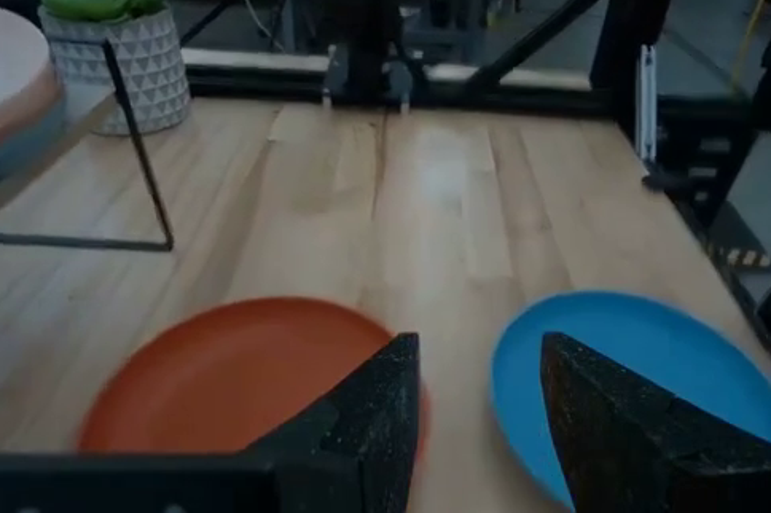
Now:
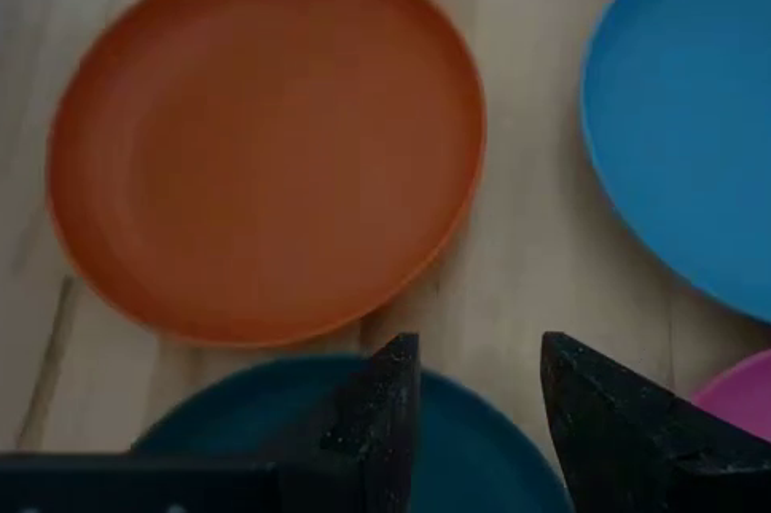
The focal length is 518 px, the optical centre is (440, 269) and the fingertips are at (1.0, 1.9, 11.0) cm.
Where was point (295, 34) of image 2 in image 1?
[293, 344]
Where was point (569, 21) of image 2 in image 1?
[479, 337]
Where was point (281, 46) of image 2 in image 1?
[281, 352]
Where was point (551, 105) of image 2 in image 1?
[470, 394]
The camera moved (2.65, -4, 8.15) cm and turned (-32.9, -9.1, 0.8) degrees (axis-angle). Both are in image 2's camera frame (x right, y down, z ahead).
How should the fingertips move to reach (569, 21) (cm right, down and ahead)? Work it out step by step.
Same point in image 1: (479, 337)
Lens distortion: small, but the shift is too small to rely on once the turn is undone
Depth by eye ≈ 27.7 cm
Right of the camera ≈ 7.0 cm
Down from the camera ≈ -13.4 cm
Offset = (right, down, depth) - fingertips = (7.0, -13.4, 27.7) - (1.0, 1.9, 11.0) = (6.0, -15.3, 16.7) cm
Between the fingers? no
